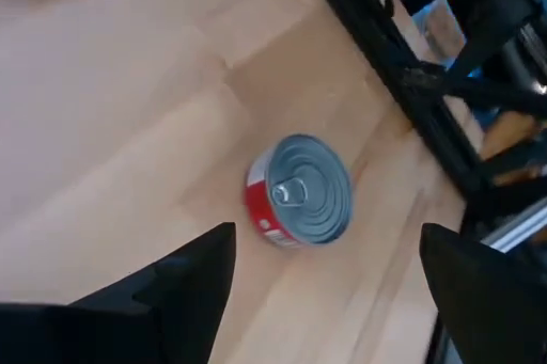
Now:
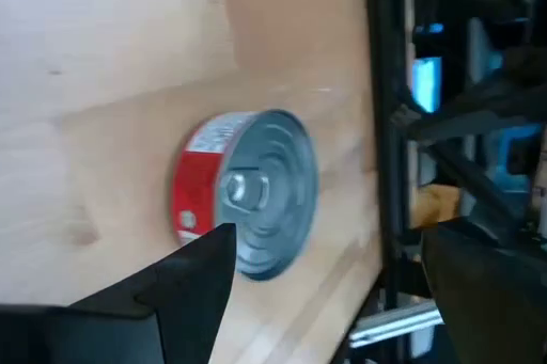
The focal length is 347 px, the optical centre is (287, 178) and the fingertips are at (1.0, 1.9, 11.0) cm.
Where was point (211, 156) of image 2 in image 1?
[259, 184]
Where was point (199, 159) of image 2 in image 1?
[254, 188]
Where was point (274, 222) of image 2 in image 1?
[322, 204]
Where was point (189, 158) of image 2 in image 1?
[250, 189]
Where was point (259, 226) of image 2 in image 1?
[310, 211]
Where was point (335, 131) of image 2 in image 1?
[356, 118]
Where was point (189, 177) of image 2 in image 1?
[254, 200]
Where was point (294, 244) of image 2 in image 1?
[344, 213]
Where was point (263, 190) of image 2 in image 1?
[303, 188]
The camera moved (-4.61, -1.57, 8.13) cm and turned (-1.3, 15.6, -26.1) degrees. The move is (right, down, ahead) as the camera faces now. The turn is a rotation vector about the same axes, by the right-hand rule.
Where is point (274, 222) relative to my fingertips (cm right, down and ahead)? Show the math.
In image 1: (322, 204)
Lens distortion: small
Corrected for the turn = (322, 204) rotated by (1.3, -15.6, 26.1) degrees = (217, 188)
Parallax in x = 217 - 274 = -57 px
Pixels from centre = 217 - 287 = -70 px
Depth = (focal length * move right - pixels from centre * move ahead) / parallax = (347 * (-4.61) - (-70) * 8.13) / (-57) = (-1599.67 - (-569.1)) / (-57) = -1030.57 / (-57) = 18.1 cm
Right of the camera = (x - centre x) * depth / focal length = (274 - 287) * 18.1 / 347 = -0.7 cm
Down from the camera = (y - centre y) * depth / focal length = (222 - 178) * 18.1 / 347 = 2.3 cm
From the fingertips = (right, down, depth) - fingertips = (-0.7, 2.3, 18.1) - (1.0, 1.9, 11.0) = (-1.7, 0.4, 7.1) cm
If I closed now, would that point be between the fingertips? no
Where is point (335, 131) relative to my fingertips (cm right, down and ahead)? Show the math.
In image 1: (356, 118)
Lens distortion: small
Corrected for the turn = (356, 118) rotated by (1.3, -15.6, 26.1) degrees = (284, 127)
Parallax in x = 284 - 335 = -51 px
Pixels from centre = 284 - 287 = -3 px
Depth = (focal length * move right - pixels from centre * move ahead) / parallax = (347 * (-4.61) - (-3) * 8.13) / (-51) = (-1599.67 - (-24.39)) / (-51) = -1575.28 / (-51) = 30.9 cm
Right of the camera = (x - centre x) * depth / focal length = (335 - 287) * 30.9 / 347 = 4.3 cm
Down from the camera = (y - centre y) * depth / focal length = (131 - 178) * 30.9 / 347 = -4.2 cm
From the fingertips = (right, down, depth) - fingertips = (4.3, -4.2, 30.9) - (1.0, 1.9, 11.0) = (3.3, -6.1, 19.9) cm
If I closed now, would that point be between the fingertips? no
